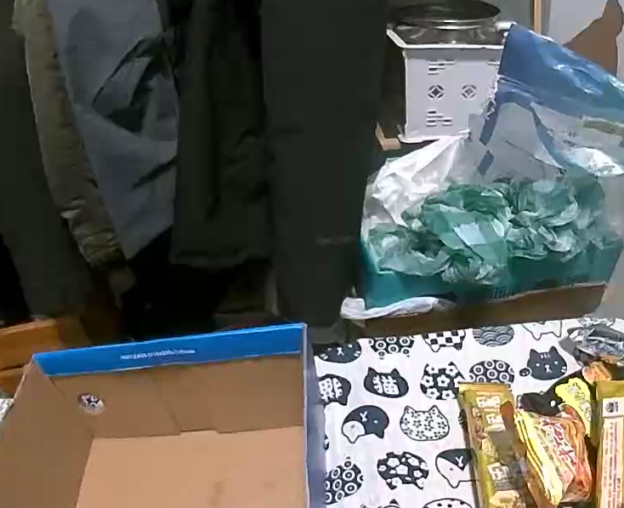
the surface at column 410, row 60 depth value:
29.3 in
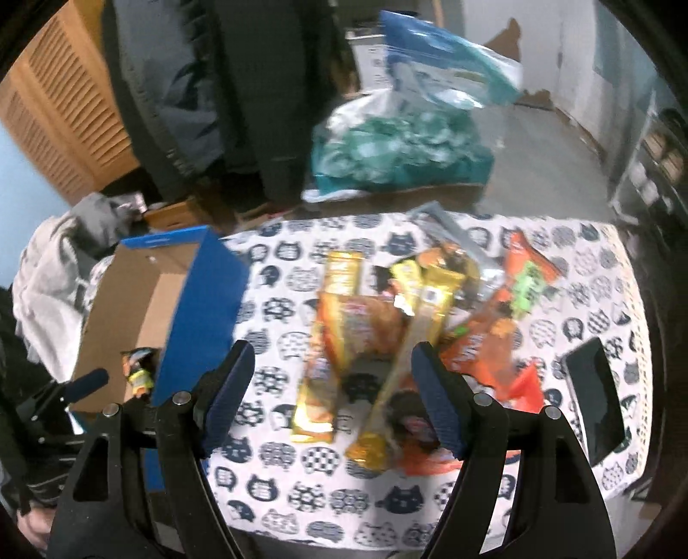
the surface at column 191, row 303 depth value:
9.9 in
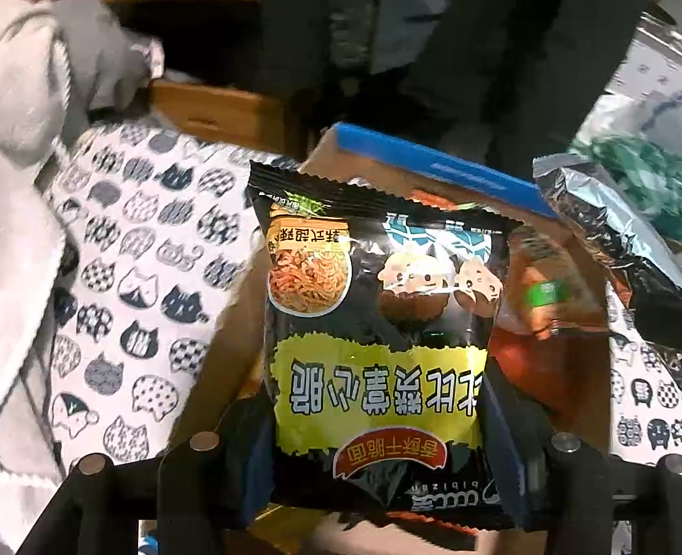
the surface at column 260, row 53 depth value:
22.0 in
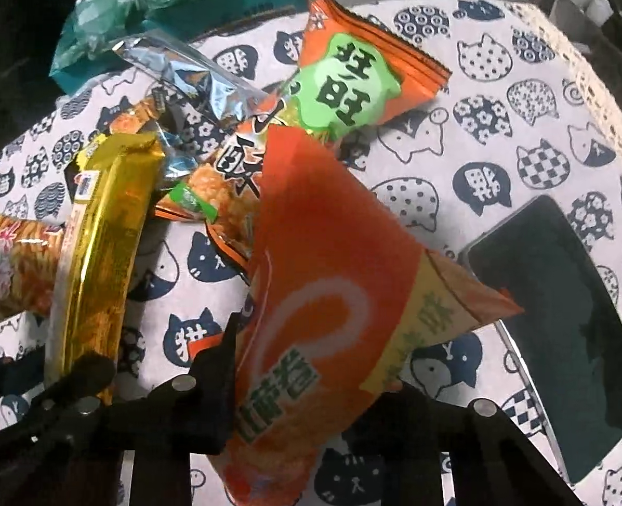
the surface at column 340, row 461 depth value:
5.3 in
